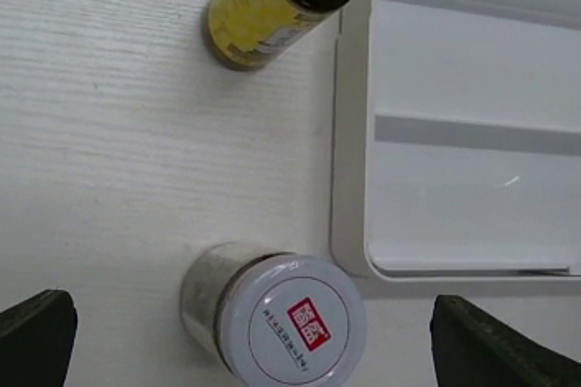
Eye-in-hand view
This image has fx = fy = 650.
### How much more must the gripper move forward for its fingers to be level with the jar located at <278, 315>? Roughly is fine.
0.06m

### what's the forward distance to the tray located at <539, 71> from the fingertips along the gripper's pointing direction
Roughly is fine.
0.26m

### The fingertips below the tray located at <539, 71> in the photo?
yes

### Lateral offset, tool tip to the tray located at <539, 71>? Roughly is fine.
0.17m right

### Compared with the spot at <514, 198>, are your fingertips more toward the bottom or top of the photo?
bottom

